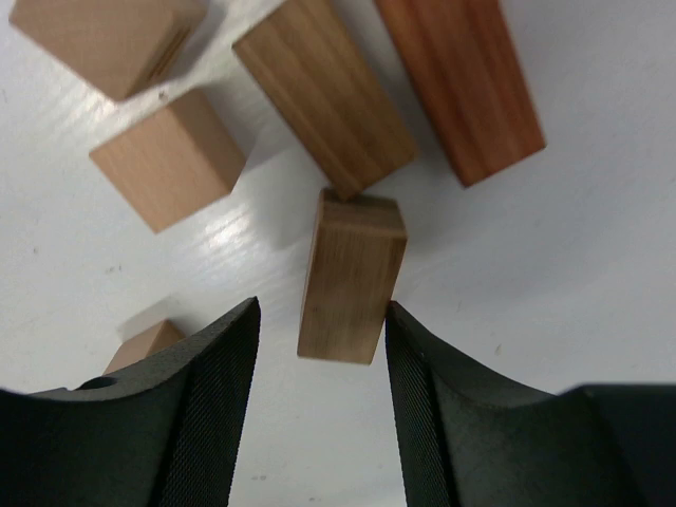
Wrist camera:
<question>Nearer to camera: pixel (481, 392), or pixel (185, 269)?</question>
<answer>Pixel (481, 392)</answer>
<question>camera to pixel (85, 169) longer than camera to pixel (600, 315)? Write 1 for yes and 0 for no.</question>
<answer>0</answer>
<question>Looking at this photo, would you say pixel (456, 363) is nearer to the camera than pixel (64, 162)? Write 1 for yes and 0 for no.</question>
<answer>1</answer>
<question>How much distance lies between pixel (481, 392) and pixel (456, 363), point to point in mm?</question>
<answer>Roughly 19 millimetres</answer>
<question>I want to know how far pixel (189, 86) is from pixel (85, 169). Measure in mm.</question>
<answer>Roughly 52 millimetres</answer>
